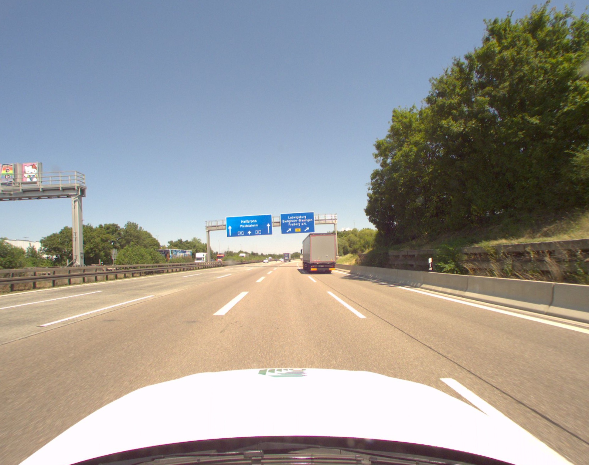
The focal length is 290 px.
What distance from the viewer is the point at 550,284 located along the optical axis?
26.2 ft

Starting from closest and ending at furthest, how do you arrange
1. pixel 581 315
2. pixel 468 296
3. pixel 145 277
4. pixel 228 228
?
pixel 581 315 → pixel 468 296 → pixel 145 277 → pixel 228 228

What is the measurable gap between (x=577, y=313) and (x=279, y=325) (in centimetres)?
690

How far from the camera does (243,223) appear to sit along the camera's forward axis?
5686 cm

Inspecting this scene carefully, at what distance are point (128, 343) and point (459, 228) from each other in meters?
18.1

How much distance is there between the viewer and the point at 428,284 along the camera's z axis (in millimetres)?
14275

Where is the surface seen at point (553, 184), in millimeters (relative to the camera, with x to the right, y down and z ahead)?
(9611, -1724, 11788)

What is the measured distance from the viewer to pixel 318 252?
28.0 meters

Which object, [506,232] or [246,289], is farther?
[246,289]

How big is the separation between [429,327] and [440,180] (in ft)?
44.9

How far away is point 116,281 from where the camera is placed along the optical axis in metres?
21.4

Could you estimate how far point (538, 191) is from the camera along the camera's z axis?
12.3 meters

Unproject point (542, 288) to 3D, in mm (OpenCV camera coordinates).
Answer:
(6623, 1514, 8221)

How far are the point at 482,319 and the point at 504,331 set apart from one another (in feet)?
4.21

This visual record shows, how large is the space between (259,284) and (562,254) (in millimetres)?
13375

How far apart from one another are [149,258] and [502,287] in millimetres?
29684

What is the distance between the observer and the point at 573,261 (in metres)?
8.62

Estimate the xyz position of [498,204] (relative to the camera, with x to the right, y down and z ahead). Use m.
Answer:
(9.32, -1.22, 14.26)

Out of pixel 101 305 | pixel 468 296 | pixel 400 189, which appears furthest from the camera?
pixel 400 189

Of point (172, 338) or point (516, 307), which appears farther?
point (516, 307)

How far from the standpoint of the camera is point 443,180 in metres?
18.1

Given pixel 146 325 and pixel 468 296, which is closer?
pixel 146 325

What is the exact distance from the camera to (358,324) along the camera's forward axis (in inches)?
265
